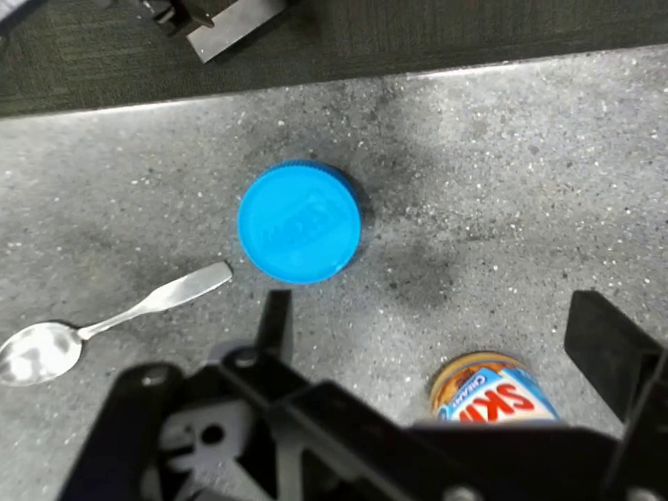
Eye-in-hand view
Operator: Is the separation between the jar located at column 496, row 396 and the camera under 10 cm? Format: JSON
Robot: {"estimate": false}
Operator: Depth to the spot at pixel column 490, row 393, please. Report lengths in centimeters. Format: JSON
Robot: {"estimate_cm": 28.4}
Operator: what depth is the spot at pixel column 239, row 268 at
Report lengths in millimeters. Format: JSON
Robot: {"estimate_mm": 325}
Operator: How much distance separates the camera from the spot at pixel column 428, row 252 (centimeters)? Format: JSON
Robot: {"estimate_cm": 31.8}
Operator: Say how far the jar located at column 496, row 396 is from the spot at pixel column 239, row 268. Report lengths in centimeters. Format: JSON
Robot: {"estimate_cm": 17.1}
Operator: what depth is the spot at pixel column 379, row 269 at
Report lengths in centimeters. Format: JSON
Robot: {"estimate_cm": 32.3}
